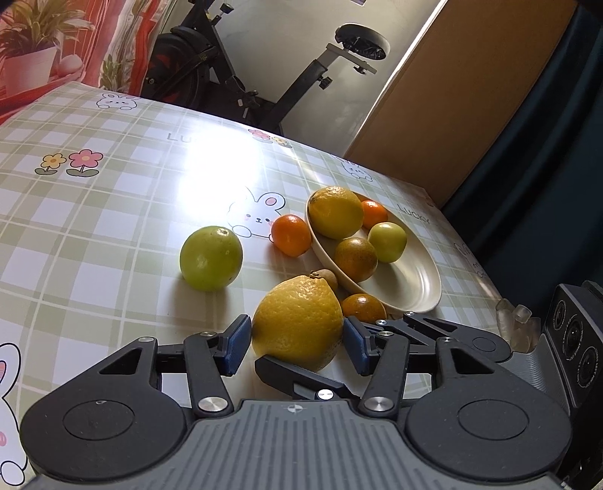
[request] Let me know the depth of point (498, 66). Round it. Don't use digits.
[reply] Forty-four centimetres
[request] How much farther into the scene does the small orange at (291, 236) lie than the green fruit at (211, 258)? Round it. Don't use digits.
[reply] Seven centimetres
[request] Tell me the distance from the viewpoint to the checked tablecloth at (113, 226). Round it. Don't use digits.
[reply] Nineteen centimetres
